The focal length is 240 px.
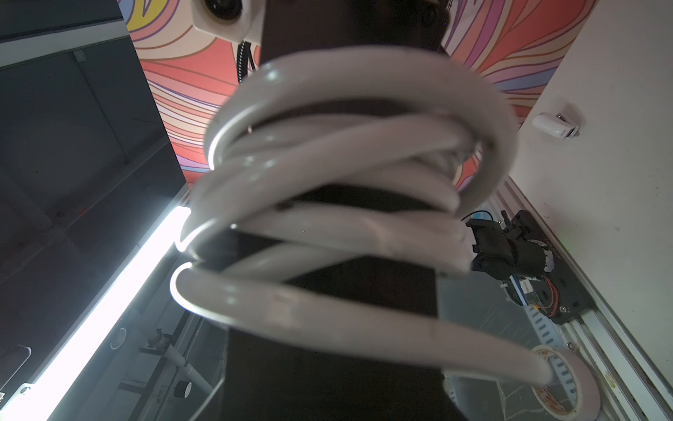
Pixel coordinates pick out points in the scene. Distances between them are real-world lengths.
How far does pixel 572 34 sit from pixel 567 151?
23.9 centimetres

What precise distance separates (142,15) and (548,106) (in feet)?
2.893

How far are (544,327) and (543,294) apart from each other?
0.055 metres

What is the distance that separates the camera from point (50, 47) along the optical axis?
126.4cm

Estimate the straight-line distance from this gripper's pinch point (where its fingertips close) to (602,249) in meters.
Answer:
0.481

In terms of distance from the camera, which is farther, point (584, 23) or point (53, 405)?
point (584, 23)

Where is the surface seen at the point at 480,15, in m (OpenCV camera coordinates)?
(0.312, -0.365, 0.473)

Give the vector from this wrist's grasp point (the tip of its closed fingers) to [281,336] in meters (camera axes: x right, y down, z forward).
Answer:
(-0.010, -0.025, -0.043)

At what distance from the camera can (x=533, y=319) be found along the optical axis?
17.39 inches

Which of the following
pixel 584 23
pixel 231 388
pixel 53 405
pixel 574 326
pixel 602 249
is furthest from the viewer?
pixel 584 23

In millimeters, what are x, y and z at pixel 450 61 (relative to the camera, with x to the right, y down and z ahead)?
(29, -32, 55)

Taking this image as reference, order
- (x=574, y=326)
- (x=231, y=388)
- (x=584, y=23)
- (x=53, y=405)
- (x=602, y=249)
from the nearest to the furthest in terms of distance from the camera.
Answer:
(x=231, y=388) < (x=602, y=249) < (x=574, y=326) < (x=53, y=405) < (x=584, y=23)

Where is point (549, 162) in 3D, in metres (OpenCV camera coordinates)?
(0.428, -0.085, 0.449)

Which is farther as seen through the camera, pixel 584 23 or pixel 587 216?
pixel 584 23

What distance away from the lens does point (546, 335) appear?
41.2 cm

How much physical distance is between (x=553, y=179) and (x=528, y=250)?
0.137 metres

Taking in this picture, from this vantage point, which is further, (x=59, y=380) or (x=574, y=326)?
(x=59, y=380)

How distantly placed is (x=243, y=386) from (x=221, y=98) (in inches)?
27.78

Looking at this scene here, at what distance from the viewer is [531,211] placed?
47.7cm

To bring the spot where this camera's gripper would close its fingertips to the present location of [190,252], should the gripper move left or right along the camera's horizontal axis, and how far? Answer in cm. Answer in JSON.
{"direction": "left", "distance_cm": 3.6}

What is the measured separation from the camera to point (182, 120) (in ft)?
2.220

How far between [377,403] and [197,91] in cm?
74.6

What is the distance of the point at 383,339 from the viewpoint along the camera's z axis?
5.3 centimetres

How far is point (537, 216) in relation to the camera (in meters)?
0.461

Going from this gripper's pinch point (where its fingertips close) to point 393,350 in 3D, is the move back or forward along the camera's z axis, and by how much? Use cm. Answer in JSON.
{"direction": "back", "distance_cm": 4.2}

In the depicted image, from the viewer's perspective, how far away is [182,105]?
2.131ft

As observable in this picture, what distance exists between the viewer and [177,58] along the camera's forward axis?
1.893 feet
